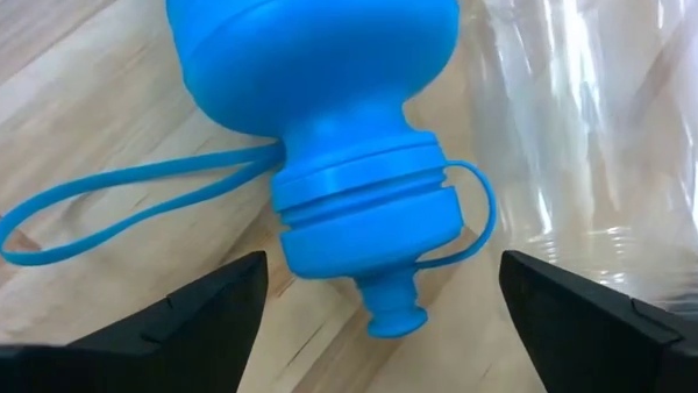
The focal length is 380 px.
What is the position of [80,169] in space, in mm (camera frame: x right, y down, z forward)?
(-81, -8, 113)

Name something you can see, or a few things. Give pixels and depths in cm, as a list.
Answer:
- blue bottle [327, 126]: 7.9 cm

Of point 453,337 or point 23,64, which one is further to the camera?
point 453,337

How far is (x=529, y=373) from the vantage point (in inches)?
5.78

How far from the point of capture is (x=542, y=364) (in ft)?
0.287

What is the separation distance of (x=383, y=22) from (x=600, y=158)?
15.0 cm

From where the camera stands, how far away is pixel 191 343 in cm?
6.6

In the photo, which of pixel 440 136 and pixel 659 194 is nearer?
pixel 440 136

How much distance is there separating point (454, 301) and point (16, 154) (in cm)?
14.9

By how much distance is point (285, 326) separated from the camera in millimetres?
124

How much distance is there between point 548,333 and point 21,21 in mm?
169

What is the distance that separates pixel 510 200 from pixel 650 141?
9.2 cm

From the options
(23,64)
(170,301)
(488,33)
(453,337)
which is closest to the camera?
(170,301)

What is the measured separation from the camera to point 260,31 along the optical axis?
6.7 centimetres

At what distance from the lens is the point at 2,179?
4.23 inches

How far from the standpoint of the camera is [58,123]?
0.371ft

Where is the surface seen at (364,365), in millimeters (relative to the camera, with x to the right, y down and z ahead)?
(5, 59, 129)

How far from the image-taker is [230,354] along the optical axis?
82 mm
